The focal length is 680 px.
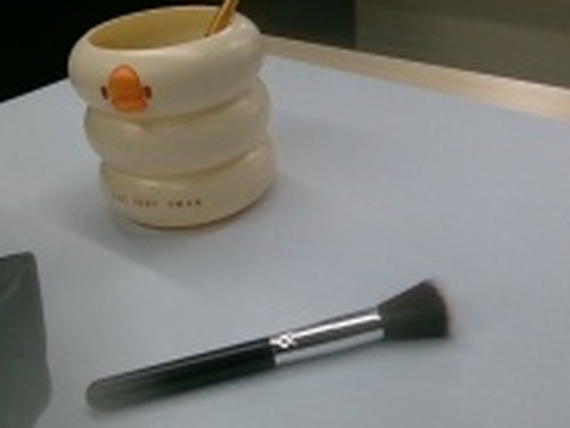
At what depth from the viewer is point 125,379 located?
0.26m

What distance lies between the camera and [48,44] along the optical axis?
1103mm

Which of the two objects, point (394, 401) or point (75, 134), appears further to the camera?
point (75, 134)

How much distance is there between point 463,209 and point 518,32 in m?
1.36

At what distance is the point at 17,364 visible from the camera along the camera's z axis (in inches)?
3.19

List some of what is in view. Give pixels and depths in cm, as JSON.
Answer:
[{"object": "makeup brush", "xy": [271, 345], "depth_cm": 26.8}]

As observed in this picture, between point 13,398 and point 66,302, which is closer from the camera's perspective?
point 13,398

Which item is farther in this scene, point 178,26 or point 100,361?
point 178,26

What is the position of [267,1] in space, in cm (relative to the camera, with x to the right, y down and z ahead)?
(-3.3, -42.9, 137.6)

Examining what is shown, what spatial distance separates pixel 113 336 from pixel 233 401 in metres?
0.07

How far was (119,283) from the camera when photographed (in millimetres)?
334

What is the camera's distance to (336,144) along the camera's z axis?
1.442ft

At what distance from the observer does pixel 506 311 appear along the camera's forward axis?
28.4 cm

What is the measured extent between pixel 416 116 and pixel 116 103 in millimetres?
220

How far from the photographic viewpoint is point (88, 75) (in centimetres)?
33.4

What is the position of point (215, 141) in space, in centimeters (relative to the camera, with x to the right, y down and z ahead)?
(-3.5, -3.7, 34.5)

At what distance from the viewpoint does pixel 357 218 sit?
0.36 metres
